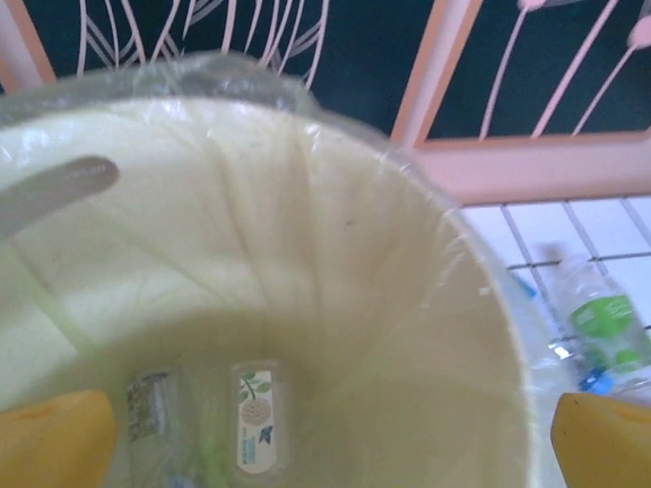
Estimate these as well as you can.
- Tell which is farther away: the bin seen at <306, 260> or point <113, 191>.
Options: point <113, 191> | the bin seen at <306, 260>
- the bin seen at <306, 260>
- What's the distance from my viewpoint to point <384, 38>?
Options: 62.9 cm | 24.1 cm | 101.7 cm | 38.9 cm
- 38.9 cm
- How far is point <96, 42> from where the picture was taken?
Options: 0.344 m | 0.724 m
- 0.344 m
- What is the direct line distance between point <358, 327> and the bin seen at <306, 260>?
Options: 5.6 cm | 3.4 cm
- 5.6 cm
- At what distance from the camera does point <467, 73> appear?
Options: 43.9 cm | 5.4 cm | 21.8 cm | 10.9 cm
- 43.9 cm
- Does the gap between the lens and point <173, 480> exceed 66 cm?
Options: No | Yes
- No
